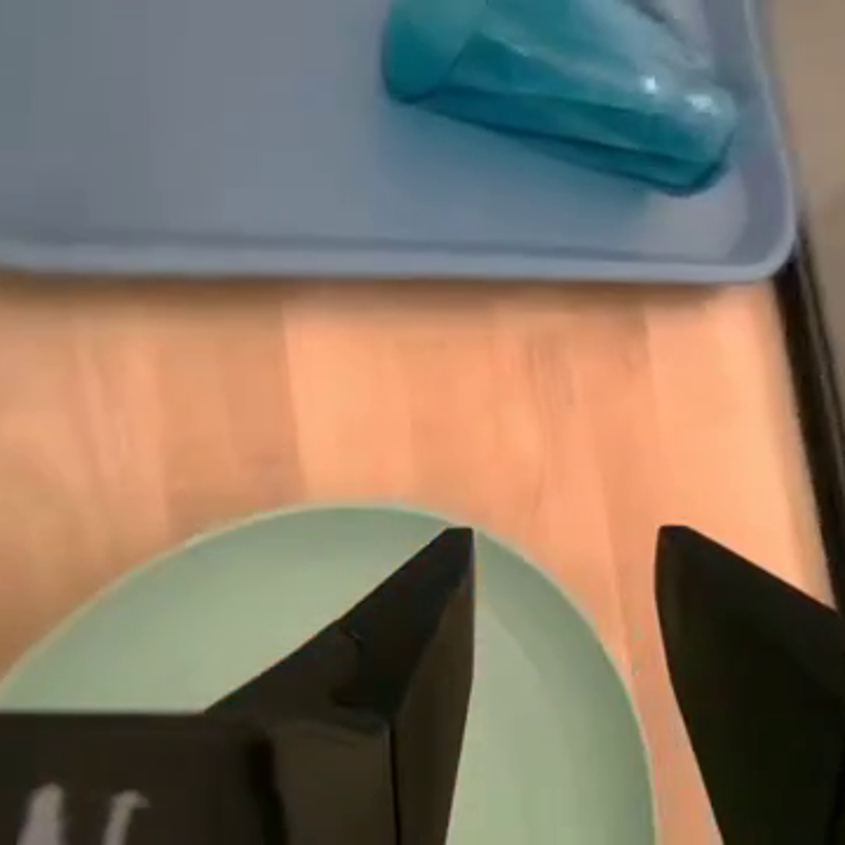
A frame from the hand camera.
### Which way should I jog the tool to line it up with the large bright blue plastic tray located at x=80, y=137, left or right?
left

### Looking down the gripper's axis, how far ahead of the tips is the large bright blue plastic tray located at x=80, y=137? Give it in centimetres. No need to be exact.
17 cm

